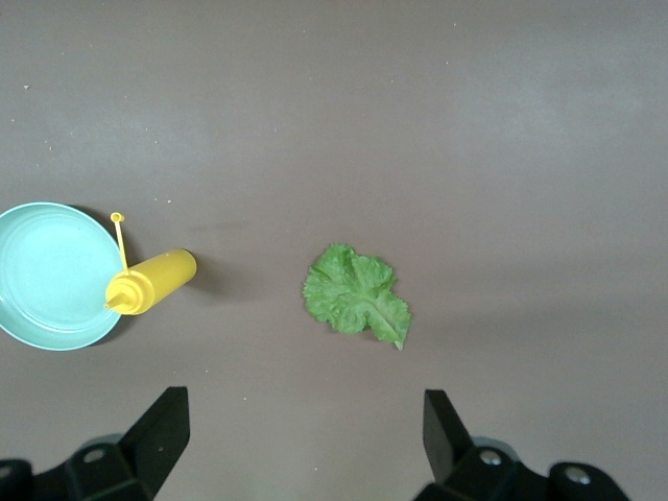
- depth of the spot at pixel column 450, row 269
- 21.6 inches from the camera.
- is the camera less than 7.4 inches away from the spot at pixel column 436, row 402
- Yep
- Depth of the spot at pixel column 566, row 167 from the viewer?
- Close to 20.7 inches.
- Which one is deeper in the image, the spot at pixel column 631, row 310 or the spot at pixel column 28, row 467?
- The spot at pixel column 631, row 310 sits farther back.
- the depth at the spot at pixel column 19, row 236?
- Somewhere near 20.8 inches.
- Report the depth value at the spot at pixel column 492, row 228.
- Maybe 21.2 inches.
